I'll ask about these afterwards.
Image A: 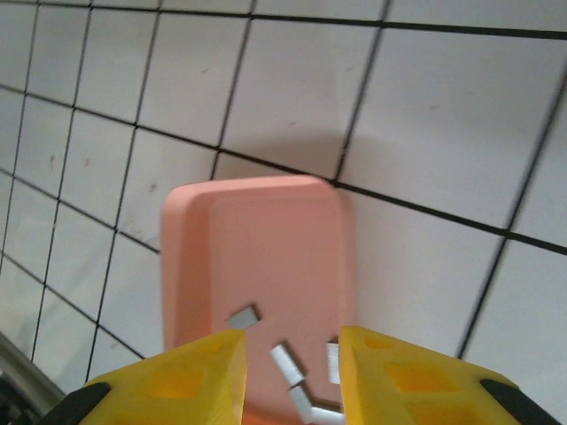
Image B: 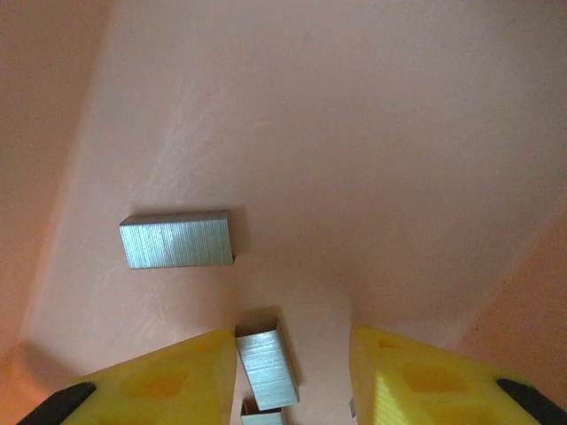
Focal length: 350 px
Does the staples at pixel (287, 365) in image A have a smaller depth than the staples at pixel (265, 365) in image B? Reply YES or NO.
NO.

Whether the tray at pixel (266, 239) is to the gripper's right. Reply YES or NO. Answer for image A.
NO.

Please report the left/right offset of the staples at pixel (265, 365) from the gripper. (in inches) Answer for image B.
Left 0.3 inches.

